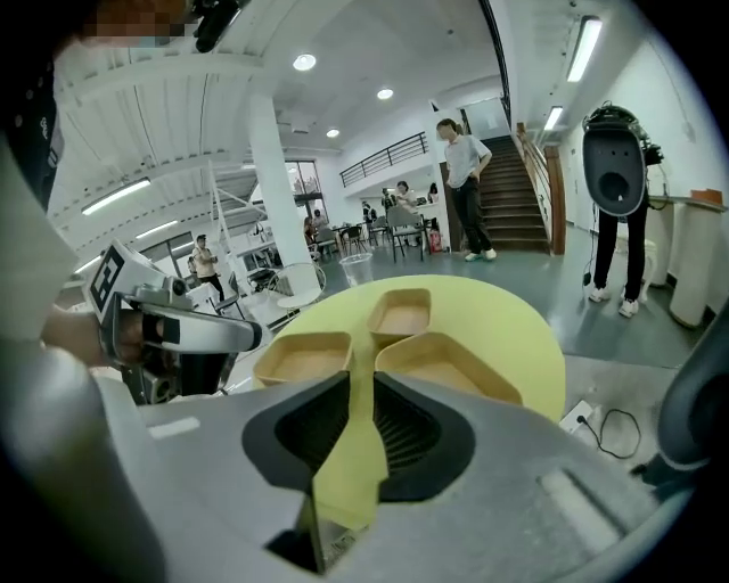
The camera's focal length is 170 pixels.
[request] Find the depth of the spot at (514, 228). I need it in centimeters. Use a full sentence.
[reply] In camera coordinates, the spot at (514, 228) has a depth of 188.9 centimeters.
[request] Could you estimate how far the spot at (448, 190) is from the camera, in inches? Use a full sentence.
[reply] Along the camera's viewing axis, the spot at (448, 190) is 79.5 inches out.
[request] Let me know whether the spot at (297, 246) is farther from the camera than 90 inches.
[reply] No
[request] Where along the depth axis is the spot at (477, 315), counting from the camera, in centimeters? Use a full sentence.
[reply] The z-distance from the camera to the spot at (477, 315) is 31.1 centimeters.
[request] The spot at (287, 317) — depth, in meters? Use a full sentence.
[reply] From the viewpoint of this photo, the spot at (287, 317) is 1.956 meters away.
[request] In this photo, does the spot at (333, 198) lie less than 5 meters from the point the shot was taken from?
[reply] No
